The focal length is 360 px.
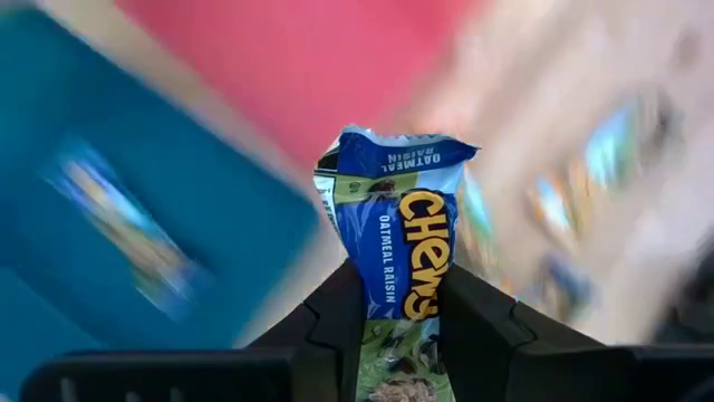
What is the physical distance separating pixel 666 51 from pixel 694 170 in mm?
93

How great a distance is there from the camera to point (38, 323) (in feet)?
0.80

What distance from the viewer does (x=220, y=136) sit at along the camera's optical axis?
0.881ft

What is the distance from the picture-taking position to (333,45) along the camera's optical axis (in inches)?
10.92

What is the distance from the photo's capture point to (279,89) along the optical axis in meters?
0.27

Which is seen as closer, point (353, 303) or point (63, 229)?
point (353, 303)

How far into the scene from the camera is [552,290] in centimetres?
24.9

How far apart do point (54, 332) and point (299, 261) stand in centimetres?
17.4

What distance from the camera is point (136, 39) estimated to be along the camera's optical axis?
0.28 meters

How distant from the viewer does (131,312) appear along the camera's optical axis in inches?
9.93

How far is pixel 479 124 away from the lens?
268mm

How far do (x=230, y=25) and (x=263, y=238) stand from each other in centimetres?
17.0

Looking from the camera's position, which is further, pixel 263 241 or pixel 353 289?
pixel 263 241

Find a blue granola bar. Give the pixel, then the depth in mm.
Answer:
(397, 241), 86 mm

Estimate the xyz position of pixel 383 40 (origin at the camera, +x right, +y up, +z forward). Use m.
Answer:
(0.018, 0.127, 0.277)

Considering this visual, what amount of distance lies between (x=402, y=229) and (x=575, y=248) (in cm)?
22.0

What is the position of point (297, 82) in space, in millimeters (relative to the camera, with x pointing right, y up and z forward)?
(-48, 94, 274)
